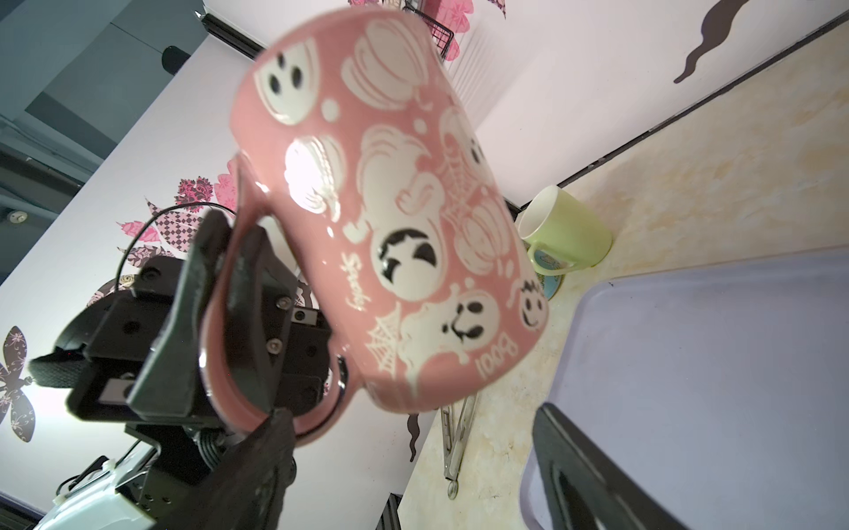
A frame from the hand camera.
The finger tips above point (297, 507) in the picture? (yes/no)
Yes
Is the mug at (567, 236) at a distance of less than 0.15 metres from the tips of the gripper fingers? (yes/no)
No
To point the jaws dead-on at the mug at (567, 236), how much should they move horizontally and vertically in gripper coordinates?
Right by 0.202 metres / down by 0.068 metres
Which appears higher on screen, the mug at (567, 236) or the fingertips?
The mug at (567, 236)
